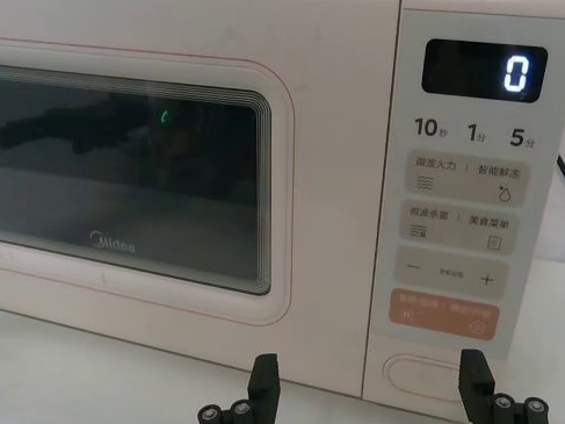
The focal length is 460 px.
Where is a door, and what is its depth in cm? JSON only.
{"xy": [115, 171], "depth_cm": 28.5}
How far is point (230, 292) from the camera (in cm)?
29.2
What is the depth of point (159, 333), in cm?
31.5
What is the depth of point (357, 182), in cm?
24.0
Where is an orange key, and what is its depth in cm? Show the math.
Position in the image: (444, 311)
Opposite edges: (389, 304), (496, 323)
Apparent span = sqrt((496 - 389)^2 + (323 - 304)^2) = 109 px
Actual span ≈ 5.9 cm
Distance from the camera = focal length * actual span / apparent span = 460 * 5.9 / 109 = 24.9 cm
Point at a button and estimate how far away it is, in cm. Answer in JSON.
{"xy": [425, 374], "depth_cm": 27.2}
